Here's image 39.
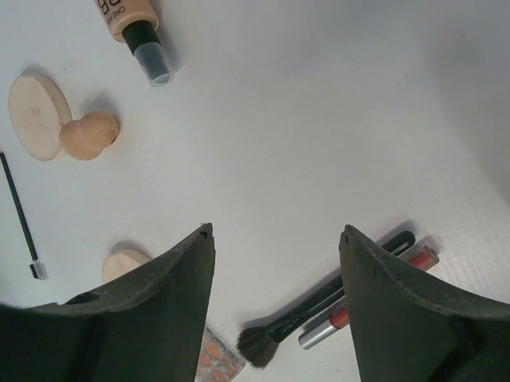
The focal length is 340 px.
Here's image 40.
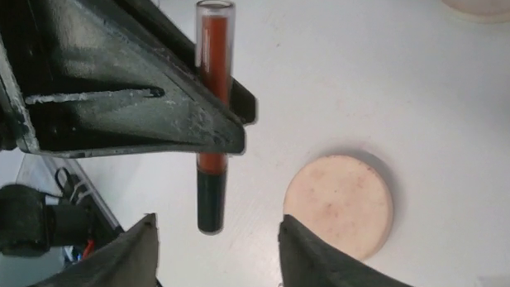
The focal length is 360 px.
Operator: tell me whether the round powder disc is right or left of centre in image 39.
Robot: left
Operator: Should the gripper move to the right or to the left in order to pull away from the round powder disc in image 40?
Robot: left
